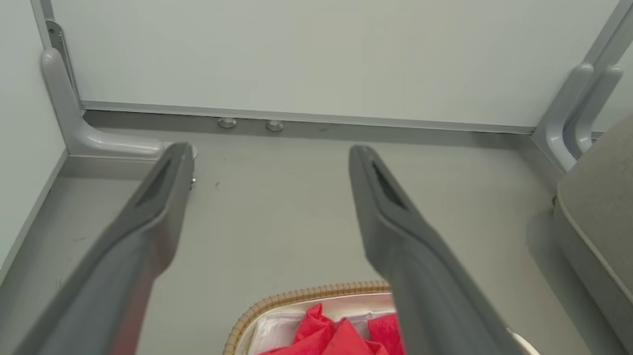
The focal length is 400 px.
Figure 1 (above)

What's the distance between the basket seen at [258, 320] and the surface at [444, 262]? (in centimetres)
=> 35.8 cm.
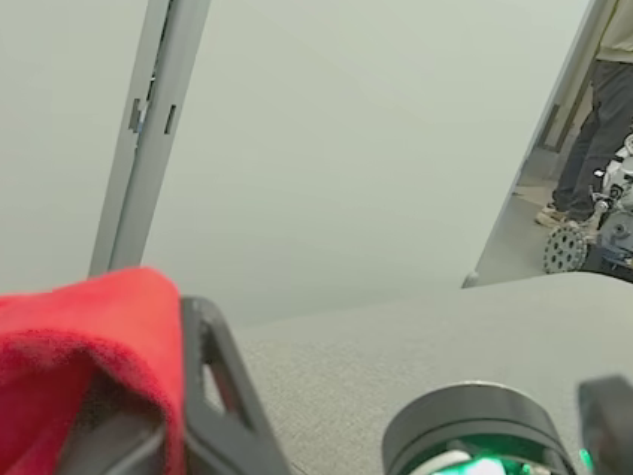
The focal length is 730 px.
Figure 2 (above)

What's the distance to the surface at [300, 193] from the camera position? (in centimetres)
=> 107.7 cm.
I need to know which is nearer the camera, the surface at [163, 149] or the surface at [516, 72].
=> The surface at [163, 149].
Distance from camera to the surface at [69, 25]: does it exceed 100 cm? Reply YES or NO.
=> NO.
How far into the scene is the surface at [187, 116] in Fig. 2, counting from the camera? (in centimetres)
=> 85.0 cm.
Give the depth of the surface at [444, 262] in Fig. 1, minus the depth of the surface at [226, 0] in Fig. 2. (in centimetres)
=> -75.1 cm.
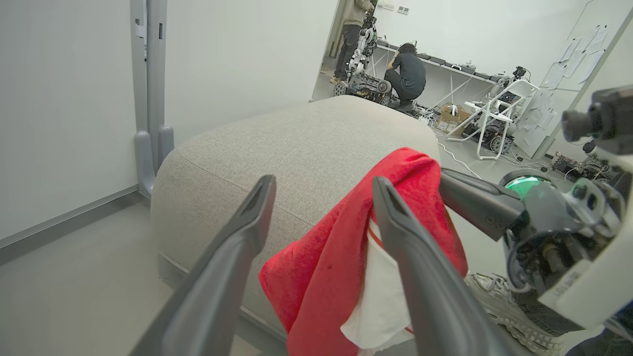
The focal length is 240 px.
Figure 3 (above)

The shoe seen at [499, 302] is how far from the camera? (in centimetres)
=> 64.9 cm.
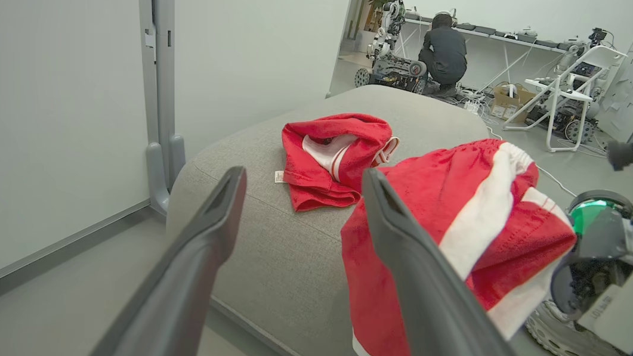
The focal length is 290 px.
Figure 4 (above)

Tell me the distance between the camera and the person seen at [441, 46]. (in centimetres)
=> 263.7 cm.
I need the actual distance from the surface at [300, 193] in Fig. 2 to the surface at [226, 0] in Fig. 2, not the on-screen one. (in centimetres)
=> 32.9 cm.
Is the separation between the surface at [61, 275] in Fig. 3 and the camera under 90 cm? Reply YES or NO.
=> YES.
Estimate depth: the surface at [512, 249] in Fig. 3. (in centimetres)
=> 12.7 cm.
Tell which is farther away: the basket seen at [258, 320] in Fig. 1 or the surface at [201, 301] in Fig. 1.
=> The surface at [201, 301] in Fig. 1.
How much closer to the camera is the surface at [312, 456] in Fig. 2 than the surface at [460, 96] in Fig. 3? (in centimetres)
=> 286.0 cm.
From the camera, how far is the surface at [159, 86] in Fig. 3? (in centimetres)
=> 60.5 cm.
